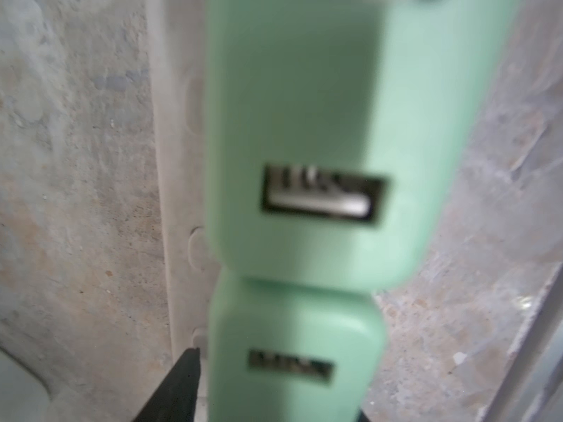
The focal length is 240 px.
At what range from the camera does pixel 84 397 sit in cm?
15.2

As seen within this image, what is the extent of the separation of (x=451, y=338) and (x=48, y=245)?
0.218 m

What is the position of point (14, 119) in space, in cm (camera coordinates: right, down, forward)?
(-11.8, -3.8, 9.1)

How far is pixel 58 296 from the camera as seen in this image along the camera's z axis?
122mm

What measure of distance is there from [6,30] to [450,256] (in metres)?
0.202

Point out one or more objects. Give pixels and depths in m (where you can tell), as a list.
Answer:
- strip (179,183): 0.070 m
- blurred mint-green plug (292,329)

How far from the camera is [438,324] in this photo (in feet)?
0.420

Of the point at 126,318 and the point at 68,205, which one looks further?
the point at 126,318

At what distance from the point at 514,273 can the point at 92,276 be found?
0.208 metres

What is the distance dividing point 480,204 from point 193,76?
0.117m

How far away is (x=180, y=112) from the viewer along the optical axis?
0.064 m

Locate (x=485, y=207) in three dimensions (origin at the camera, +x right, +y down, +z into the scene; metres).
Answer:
(0.081, -0.001, 0.108)

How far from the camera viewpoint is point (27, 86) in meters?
0.087

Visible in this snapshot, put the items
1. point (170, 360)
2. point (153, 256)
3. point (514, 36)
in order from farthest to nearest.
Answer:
1. point (170, 360)
2. point (153, 256)
3. point (514, 36)

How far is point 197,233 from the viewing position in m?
0.076

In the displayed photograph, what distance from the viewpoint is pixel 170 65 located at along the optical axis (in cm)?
6.0

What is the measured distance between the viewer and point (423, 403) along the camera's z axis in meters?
0.148

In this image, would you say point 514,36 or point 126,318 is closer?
point 514,36
